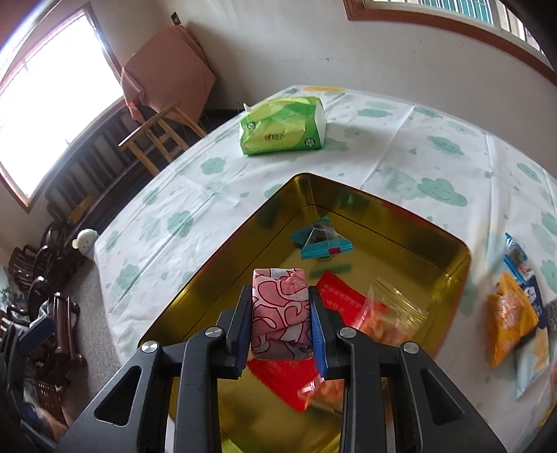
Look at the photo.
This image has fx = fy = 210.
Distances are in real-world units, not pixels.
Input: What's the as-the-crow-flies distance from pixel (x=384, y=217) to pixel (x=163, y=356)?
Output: Approx. 7.9 in.
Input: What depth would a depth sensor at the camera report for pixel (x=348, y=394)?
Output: Approx. 1.9 in.
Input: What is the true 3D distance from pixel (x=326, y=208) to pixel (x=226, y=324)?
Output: Approx. 7.4 in.
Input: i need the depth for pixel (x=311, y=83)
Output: Approx. 45.4 in.
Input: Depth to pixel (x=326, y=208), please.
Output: Approx. 9.5 in.
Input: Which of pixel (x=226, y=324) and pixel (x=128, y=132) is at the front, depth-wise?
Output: Pixel (x=226, y=324).
